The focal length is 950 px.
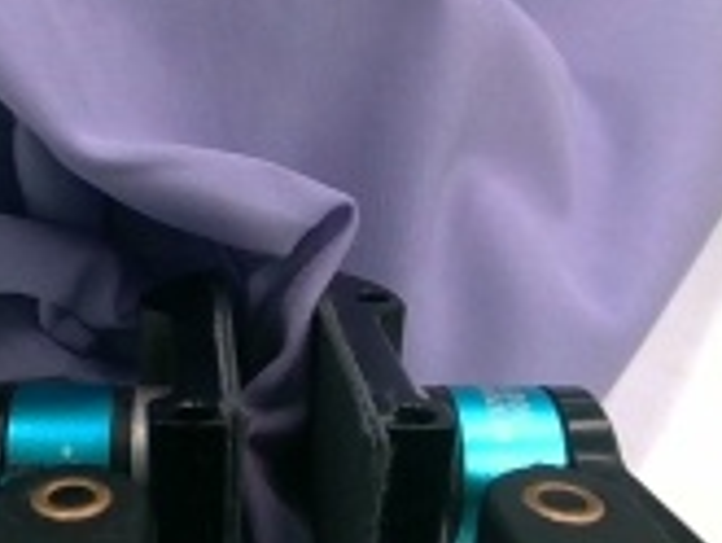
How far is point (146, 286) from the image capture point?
0.096m

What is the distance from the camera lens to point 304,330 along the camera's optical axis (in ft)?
0.303

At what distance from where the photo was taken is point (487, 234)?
0.114 metres

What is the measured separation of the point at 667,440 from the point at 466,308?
0.045m

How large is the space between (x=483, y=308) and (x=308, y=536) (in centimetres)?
3.6

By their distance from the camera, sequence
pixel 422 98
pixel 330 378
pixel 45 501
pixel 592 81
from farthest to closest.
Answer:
pixel 592 81 > pixel 422 98 > pixel 330 378 > pixel 45 501

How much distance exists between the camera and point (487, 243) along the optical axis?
114mm

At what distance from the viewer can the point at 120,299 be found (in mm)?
95

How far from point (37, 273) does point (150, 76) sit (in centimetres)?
2.4

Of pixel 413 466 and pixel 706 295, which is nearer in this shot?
pixel 413 466

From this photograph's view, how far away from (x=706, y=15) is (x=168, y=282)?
0.103 meters

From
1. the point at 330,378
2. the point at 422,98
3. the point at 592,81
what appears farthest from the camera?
the point at 592,81

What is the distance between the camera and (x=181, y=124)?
10.1cm

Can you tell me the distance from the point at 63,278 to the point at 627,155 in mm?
82

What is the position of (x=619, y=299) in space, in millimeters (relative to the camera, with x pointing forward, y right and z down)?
(124, 31, 4)

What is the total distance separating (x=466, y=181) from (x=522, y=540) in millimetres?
56

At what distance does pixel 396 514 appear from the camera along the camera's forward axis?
76 millimetres

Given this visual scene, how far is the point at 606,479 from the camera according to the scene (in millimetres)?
76

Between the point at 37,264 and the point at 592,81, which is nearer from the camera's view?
the point at 37,264

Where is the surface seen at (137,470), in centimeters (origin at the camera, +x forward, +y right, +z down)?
(7.3, -1.8, 1.6)

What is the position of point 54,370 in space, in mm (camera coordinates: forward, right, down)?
(95, -32, 10)

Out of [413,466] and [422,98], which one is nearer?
[413,466]

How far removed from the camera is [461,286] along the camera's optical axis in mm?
111
